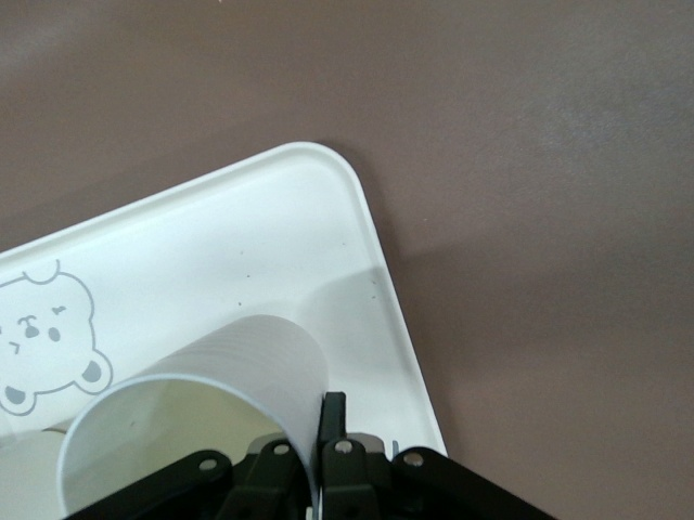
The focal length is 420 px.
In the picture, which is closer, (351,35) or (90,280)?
(351,35)

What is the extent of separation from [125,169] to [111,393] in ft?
0.57

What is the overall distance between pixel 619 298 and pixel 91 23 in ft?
1.08

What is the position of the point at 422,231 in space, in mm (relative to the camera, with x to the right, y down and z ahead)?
(39, -16, 226)

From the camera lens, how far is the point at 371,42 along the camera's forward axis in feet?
0.71

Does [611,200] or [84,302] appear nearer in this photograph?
[611,200]

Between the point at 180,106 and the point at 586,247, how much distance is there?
0.23 meters

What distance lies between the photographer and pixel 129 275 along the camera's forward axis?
257 mm

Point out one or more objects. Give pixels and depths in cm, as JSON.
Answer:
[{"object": "cup wall", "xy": [217, 368], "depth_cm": 11.5}, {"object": "tray", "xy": [271, 238], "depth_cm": 23.7}]

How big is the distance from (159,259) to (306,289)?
0.303 ft

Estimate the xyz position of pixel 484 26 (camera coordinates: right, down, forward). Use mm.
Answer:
(67, -117, 207)

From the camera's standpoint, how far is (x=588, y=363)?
0.22 metres

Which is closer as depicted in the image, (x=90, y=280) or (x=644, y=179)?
(x=644, y=179)

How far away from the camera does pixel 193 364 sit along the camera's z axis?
0.12 metres

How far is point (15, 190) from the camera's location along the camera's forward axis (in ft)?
0.86

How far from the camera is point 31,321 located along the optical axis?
0.27m

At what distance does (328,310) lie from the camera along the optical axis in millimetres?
238

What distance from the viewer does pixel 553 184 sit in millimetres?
212
